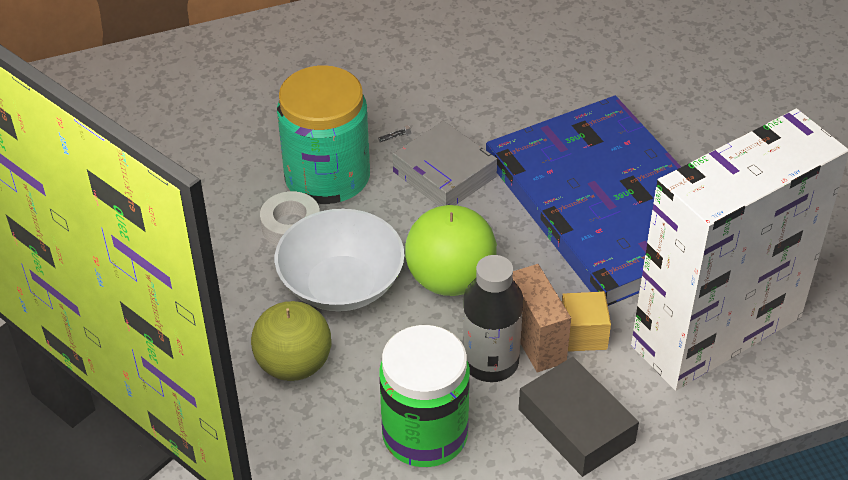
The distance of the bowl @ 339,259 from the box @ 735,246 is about 38.7 cm.
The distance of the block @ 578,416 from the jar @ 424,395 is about 14.8 cm.
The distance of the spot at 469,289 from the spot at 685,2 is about 57.4 cm.
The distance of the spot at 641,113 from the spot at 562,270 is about 23.7 cm.
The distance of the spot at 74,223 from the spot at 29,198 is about 4.9 cm.
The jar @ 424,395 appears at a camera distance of 110.8 cm.
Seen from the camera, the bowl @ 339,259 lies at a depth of 133.5 cm.
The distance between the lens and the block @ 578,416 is 117.9 cm.
